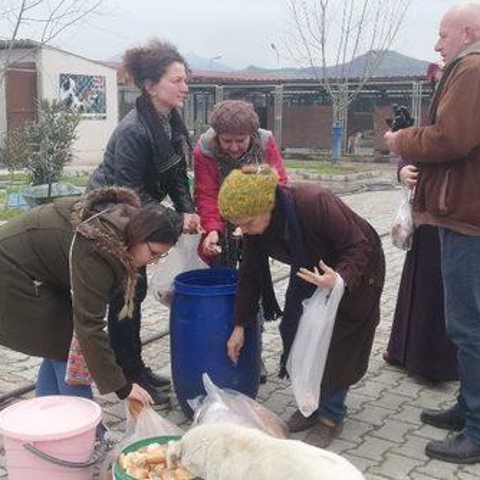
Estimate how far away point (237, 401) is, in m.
3.109
